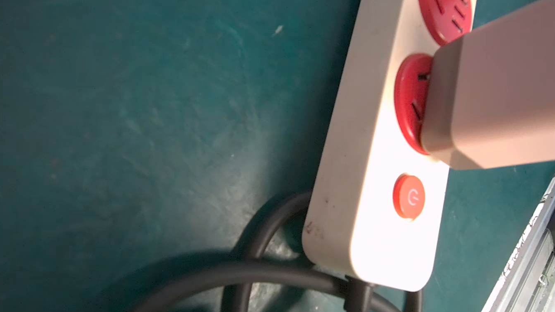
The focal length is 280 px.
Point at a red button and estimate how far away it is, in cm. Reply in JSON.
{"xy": [408, 197], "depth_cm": 9.9}
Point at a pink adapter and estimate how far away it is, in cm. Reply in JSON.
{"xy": [526, 85], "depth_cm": 7.4}
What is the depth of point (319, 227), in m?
0.10
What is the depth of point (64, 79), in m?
0.07
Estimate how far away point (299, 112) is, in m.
0.11
